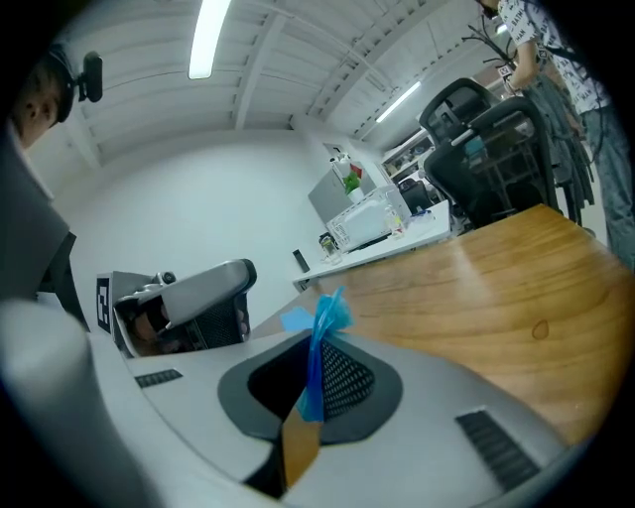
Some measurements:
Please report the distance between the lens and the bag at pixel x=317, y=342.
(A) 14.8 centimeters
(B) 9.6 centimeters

(B) 9.6 centimeters

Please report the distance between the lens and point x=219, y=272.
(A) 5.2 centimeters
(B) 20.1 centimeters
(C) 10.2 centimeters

(C) 10.2 centimeters

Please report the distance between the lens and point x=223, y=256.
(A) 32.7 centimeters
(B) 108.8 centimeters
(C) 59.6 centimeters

(B) 108.8 centimeters

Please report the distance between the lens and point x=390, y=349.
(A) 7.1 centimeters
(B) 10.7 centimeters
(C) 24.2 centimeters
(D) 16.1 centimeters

(A) 7.1 centimeters

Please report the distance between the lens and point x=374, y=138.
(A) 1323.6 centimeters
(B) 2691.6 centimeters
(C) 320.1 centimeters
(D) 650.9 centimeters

(C) 320.1 centimeters

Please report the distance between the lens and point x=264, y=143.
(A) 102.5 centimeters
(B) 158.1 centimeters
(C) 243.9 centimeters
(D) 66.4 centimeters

(B) 158.1 centimeters

